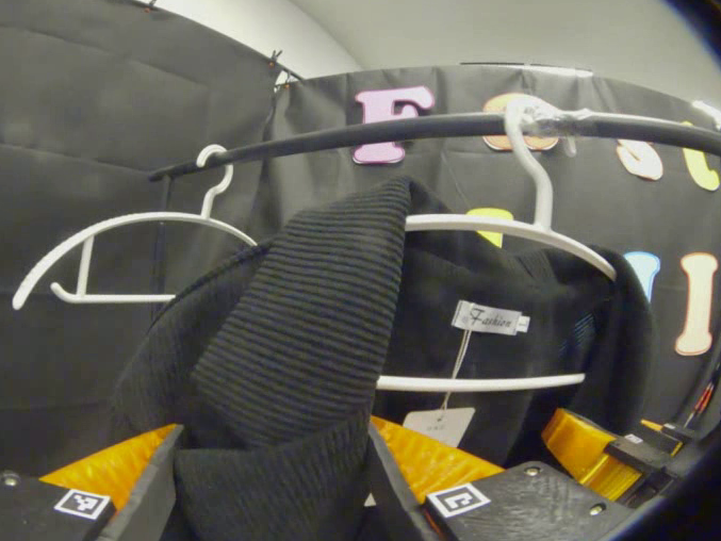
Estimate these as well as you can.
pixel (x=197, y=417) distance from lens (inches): 4.6
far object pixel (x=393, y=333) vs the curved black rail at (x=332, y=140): curved black rail at (x=332, y=140)
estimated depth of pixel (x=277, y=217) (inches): 41.8
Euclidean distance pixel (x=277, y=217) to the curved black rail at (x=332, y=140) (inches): 33.5
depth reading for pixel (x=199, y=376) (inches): 4.2
